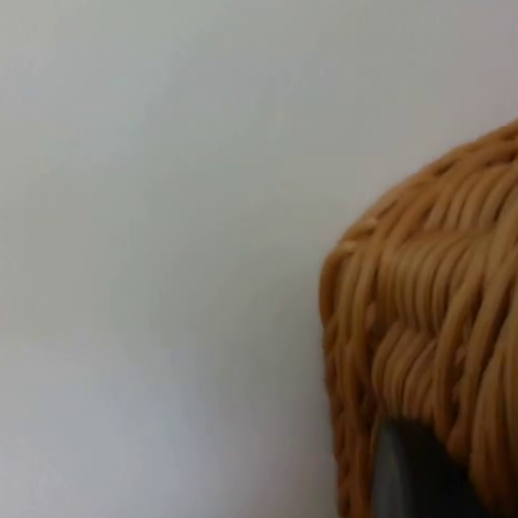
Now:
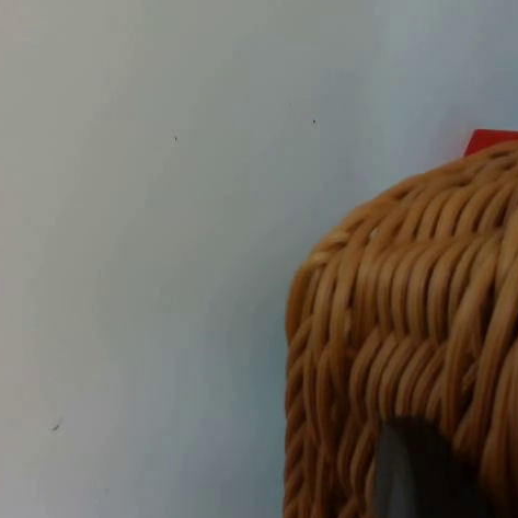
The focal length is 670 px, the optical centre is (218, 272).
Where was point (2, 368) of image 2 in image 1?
[268, 277]
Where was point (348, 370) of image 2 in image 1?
moved
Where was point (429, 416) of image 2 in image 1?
on the gripper
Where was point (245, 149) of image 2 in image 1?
out of view
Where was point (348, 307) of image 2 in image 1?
moved
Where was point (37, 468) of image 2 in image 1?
[292, 439]
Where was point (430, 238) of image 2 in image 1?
moved
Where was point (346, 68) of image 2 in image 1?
out of view
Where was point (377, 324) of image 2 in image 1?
moved
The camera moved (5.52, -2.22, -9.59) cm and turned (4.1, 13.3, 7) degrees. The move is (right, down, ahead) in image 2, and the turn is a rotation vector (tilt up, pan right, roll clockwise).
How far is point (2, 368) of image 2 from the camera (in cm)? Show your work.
Match in image 1: (268, 277)
Lens distortion: small
Without the rotation = (268, 277) rotated by (-4.1, -13.3, -7) degrees = (115, 329)
Parallax in x = 115 - 2 = 113 px
Pixels from centre = 115 - 218 = -103 px
Depth = (focal length × move right - pixels from centre × move ahead) / parallax = (670 × 5.52 - (-103) × (-9.59)) / 113 = (3698.4 - 987.77) / 113 = 2710.63 / 113 = 24.0 cm
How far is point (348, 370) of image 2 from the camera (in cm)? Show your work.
Match in image 1: it moved, so can't triangulate
Estimated depth ≈ 12.9 cm
